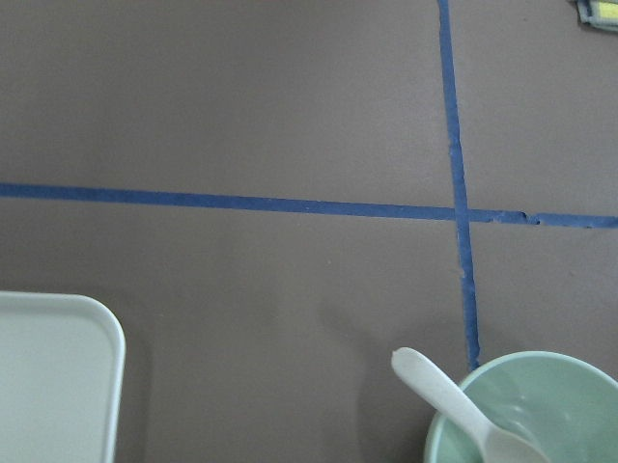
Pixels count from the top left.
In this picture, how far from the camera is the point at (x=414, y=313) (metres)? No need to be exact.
0.31 m
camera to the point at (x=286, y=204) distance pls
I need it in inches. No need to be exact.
13 in
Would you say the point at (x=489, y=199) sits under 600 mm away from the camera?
yes
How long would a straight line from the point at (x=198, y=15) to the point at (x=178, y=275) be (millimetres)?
214 mm
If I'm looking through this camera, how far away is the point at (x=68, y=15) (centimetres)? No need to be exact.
35 cm
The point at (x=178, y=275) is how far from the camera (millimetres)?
303 mm
